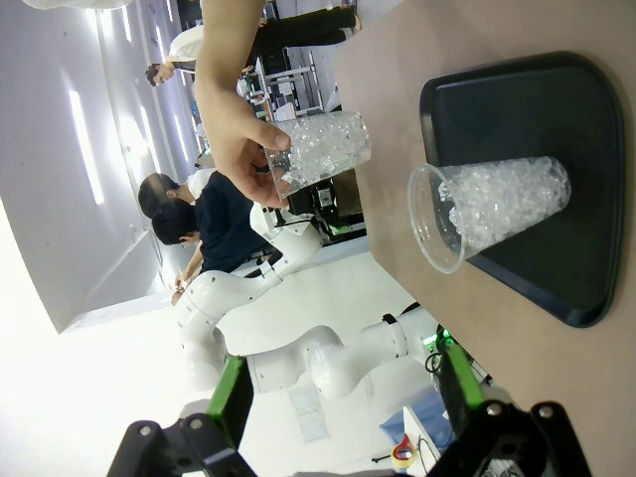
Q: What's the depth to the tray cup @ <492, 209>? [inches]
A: 10.1 inches.
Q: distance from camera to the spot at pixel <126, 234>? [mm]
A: 3442 millimetres.
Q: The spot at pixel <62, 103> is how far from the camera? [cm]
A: 243.3 centimetres.
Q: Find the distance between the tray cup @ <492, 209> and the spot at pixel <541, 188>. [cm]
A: 6.4 centimetres.
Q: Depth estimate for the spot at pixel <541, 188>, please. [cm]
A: 26.8 centimetres.
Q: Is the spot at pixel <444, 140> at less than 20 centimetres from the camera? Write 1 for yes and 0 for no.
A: 0
